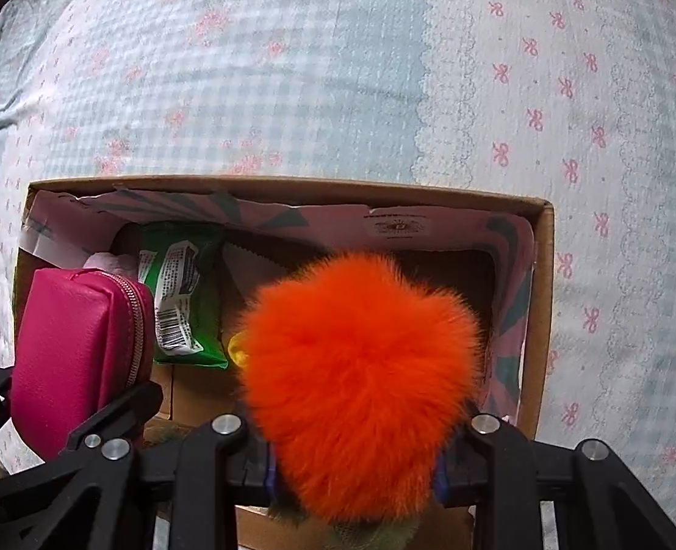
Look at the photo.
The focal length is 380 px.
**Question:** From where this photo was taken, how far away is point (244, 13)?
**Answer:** 26.6 centimetres

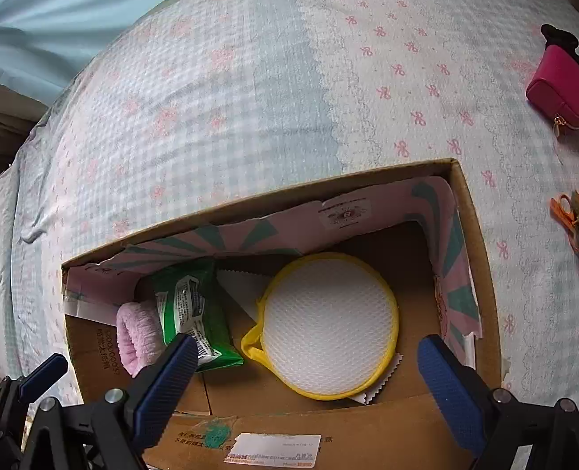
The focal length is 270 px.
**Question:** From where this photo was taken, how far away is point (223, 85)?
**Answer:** 27.9 centimetres

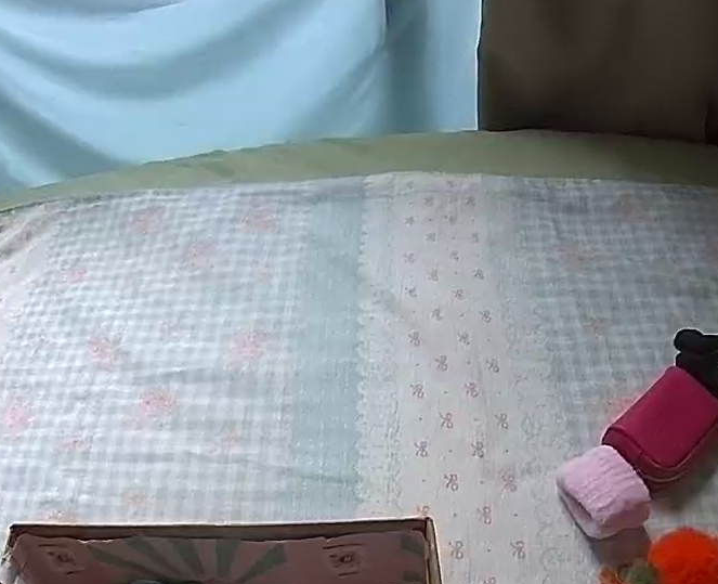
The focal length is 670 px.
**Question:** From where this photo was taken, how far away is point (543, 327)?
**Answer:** 62.9 centimetres

